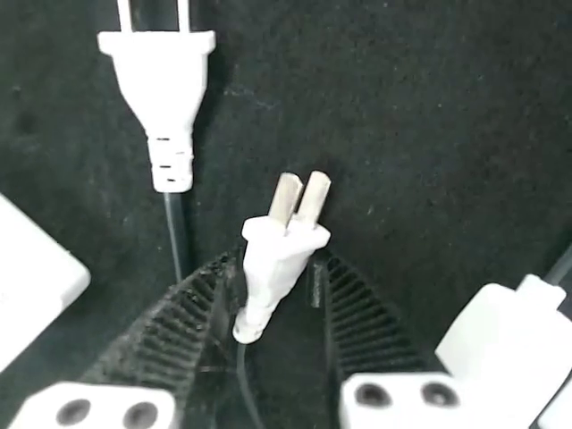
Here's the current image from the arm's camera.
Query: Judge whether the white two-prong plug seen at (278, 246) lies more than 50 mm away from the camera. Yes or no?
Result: yes
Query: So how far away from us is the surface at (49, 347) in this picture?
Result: 122 mm
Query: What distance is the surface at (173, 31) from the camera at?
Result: 102 mm
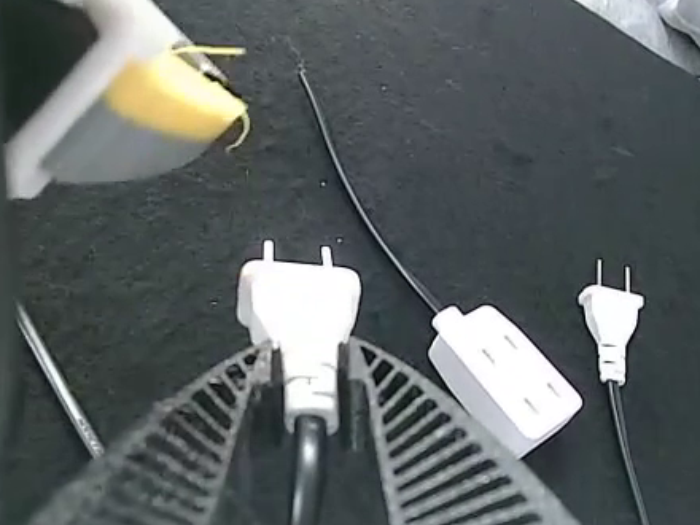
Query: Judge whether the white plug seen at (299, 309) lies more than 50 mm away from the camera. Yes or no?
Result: yes
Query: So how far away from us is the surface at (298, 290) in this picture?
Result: 137 mm
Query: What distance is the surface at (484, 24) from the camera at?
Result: 379 mm
